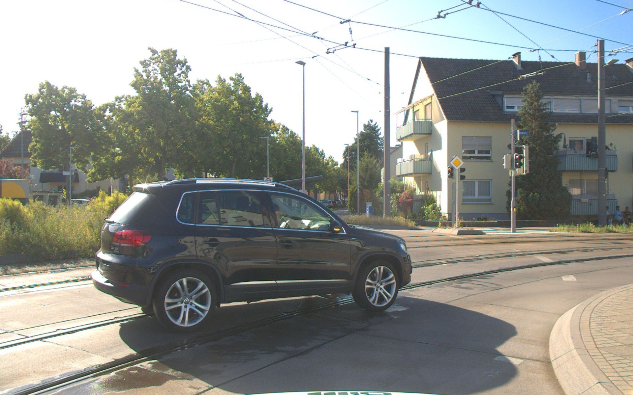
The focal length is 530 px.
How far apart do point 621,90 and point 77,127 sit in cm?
4314

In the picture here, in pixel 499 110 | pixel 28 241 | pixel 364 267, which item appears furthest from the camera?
pixel 499 110

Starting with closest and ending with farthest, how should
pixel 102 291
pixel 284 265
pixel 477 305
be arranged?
pixel 102 291 < pixel 284 265 < pixel 477 305

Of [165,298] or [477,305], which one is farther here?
[477,305]

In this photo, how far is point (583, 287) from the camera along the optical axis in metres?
9.06

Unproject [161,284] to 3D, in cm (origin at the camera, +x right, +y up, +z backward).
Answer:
(-175, -94, -583)

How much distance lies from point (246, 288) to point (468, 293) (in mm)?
3972

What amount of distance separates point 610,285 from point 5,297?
9.83 metres

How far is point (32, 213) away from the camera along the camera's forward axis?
13.8m

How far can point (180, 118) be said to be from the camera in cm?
4292

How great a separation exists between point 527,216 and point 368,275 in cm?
2772

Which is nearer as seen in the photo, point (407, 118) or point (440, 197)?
point (440, 197)

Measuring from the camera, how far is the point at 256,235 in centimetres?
640

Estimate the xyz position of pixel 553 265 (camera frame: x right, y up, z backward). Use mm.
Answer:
(5050, -1488, -11618)

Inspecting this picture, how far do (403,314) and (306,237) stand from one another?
1637mm

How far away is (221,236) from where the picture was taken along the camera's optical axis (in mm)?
6114

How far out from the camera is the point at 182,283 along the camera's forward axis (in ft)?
19.3

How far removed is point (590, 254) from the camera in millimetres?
13727

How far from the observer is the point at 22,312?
685 centimetres

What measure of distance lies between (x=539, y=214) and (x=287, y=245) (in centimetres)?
2824

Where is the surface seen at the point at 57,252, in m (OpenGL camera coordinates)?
(-5.78, -1.22, -11.63)

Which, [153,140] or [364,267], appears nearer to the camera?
[364,267]

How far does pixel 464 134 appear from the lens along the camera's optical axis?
35649 millimetres
